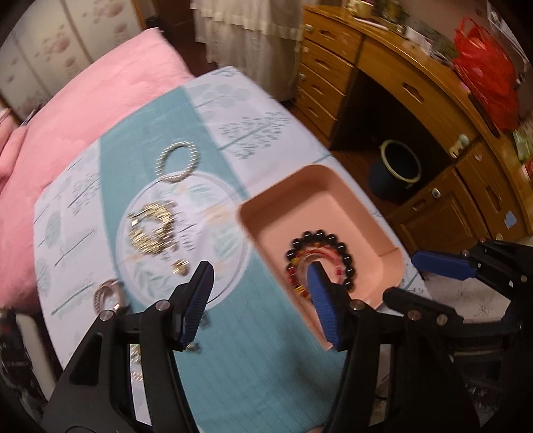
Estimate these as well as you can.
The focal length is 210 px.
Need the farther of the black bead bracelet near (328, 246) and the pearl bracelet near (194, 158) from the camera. pearl bracelet
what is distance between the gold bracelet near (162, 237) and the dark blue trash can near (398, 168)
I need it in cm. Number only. 107
